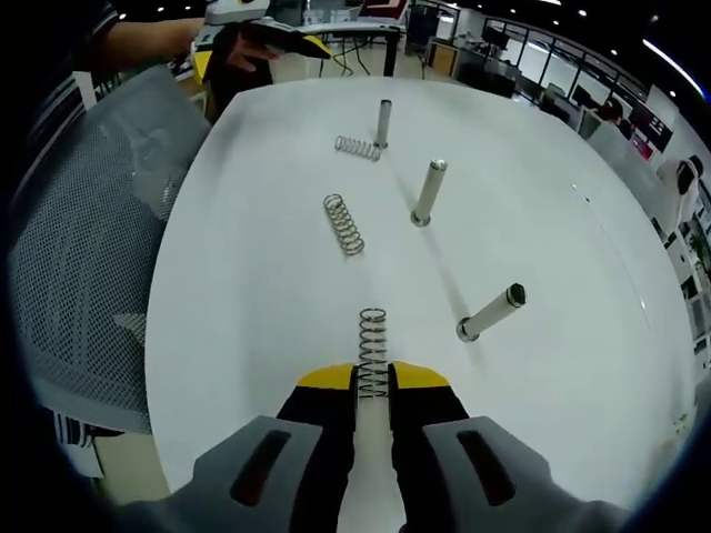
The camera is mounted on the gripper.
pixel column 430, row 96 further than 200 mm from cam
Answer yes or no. yes
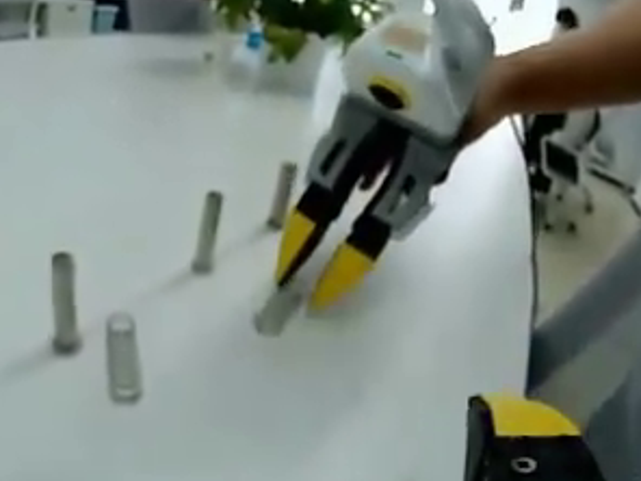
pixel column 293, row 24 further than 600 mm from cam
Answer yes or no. yes
